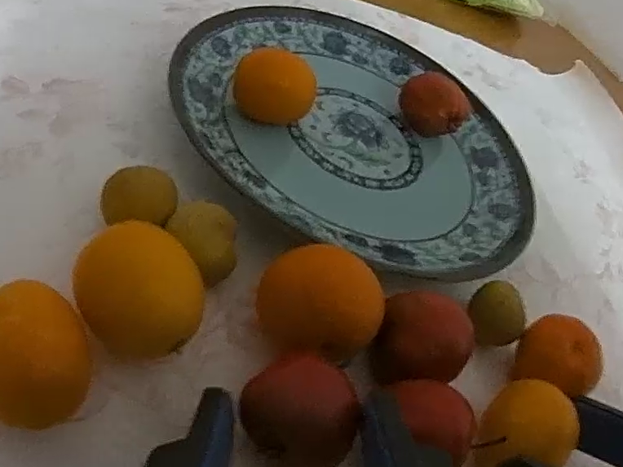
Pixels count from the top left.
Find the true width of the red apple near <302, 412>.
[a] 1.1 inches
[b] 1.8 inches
[a]
